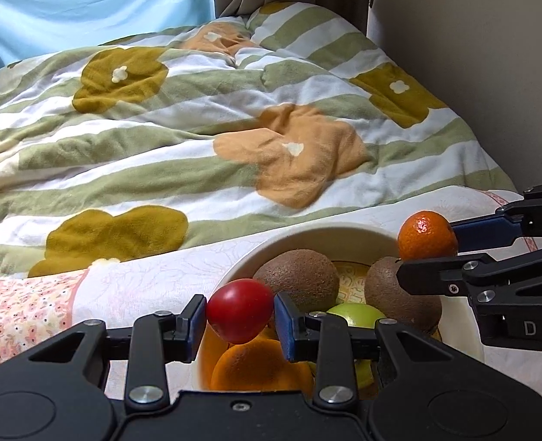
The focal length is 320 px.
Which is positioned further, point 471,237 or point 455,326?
point 455,326

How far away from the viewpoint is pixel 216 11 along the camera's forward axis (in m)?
1.01

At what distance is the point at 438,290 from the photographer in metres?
0.14

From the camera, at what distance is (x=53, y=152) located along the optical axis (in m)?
0.55

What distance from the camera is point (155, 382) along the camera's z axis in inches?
2.43

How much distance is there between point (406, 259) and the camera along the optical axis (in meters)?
0.16

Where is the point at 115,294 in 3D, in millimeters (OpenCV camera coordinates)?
(-125, 60, 234)

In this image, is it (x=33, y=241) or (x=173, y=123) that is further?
(x=173, y=123)

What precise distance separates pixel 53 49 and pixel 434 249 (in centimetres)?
143.4

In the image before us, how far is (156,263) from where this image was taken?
274 mm

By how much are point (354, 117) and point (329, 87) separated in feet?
0.32

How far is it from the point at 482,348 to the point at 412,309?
6.9 cm

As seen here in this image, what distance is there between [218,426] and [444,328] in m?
0.22

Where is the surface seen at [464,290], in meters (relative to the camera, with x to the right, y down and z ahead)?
(0.083, 0.029, 0.117)

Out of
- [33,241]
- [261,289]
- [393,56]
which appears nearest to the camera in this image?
[261,289]

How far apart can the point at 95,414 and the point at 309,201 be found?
1.660 ft

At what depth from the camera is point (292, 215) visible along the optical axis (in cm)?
51.7

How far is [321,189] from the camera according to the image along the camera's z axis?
1.839ft

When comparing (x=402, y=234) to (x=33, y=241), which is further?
(x=33, y=241)

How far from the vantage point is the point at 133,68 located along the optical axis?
26.40 inches

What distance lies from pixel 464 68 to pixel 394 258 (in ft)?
2.96

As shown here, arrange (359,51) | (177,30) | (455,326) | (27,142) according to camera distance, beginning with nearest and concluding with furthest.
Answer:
(455,326)
(27,142)
(359,51)
(177,30)

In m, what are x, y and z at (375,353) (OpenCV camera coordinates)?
(0.036, 0.044, 0.098)
